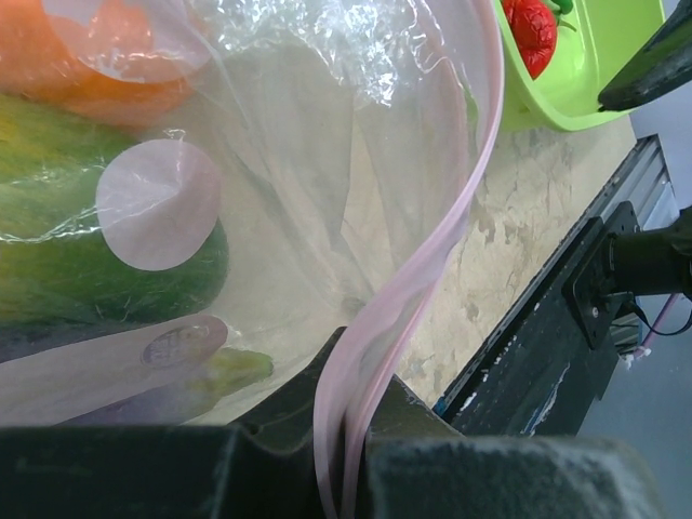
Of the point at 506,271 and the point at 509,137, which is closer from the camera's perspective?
the point at 506,271

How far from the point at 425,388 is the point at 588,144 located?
355 mm

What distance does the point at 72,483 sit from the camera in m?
0.032

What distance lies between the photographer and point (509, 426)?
0.314 m

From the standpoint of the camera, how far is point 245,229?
21.5 cm

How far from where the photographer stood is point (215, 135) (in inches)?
8.27

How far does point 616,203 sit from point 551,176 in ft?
0.464

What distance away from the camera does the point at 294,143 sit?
0.764ft

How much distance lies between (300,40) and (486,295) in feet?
0.666

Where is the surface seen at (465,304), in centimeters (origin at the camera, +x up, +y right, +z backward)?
(-3.0, 8.0, -30.8)

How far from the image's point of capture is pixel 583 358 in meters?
0.392

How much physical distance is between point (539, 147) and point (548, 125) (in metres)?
0.164

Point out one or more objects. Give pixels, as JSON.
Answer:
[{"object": "green-yellow mango", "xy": [45, 216]}]

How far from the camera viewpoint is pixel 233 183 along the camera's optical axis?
0.701ft

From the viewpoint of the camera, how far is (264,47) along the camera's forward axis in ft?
0.730

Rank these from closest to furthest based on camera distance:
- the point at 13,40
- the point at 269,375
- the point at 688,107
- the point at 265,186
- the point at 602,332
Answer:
the point at 13,40, the point at 269,375, the point at 265,186, the point at 602,332, the point at 688,107

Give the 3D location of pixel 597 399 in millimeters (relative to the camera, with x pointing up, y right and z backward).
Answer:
(-125, 225, -399)
